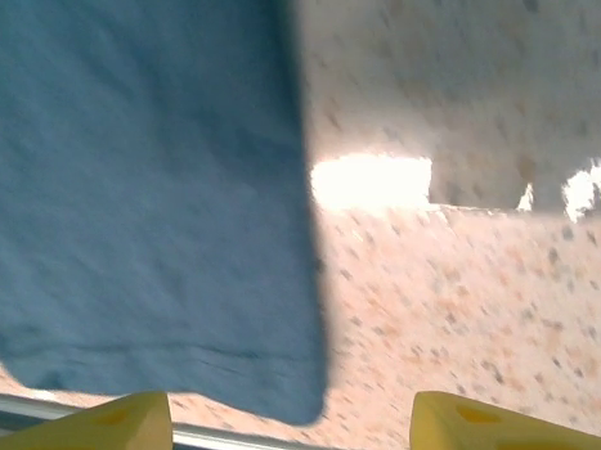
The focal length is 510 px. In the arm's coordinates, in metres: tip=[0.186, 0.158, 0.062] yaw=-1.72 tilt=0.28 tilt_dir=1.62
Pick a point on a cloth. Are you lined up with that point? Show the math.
Cloth: at (90, 217)
Where the gripper would land: (342, 260)
Error right in the picture ≈ -0.078 m
Error up in the picture ≈ 0.003 m
Picture right, in the arm's axes = (cos(yaw), sin(yaw)) = (cos(-1.72), sin(-1.72)) = (-0.149, -0.989)
Picture up, in the arm's axes = (-sin(yaw), cos(yaw)) = (0.989, -0.149)
Move = error right × picture right + error up × picture up = -0.078 × (-0.149, -0.989) + 0.003 × (0.989, -0.149) = (0.015, 0.077) m
Target = tip + move = (0.186, 0.158) + (0.015, 0.077) = (0.201, 0.235) m
Length of the move = √(0.015² + 0.077²) = 0.078 m
Lined up (within 0.02 m)? 0.078 ≥ 0.02, so no
